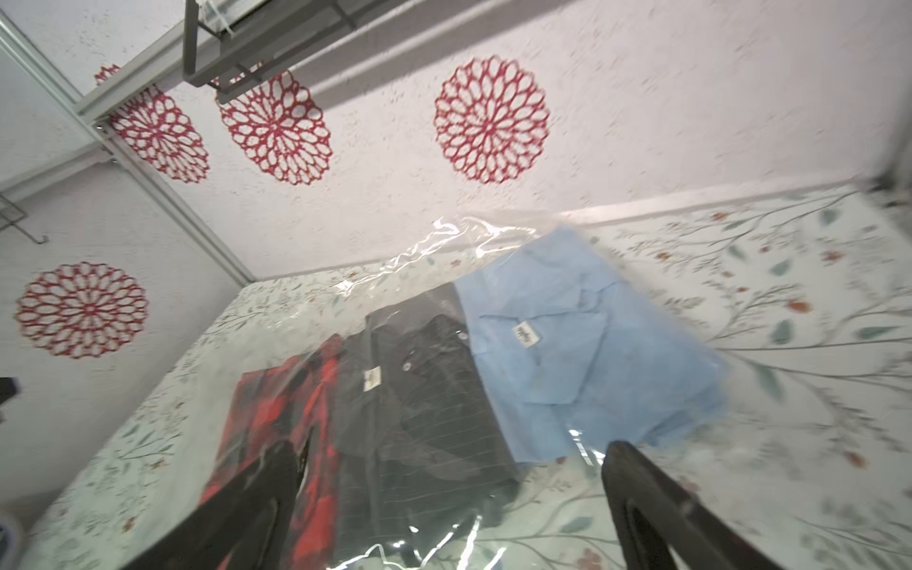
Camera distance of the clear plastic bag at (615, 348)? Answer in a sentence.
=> The distance between the camera and the clear plastic bag at (615, 348) comes out to 0.315 m.
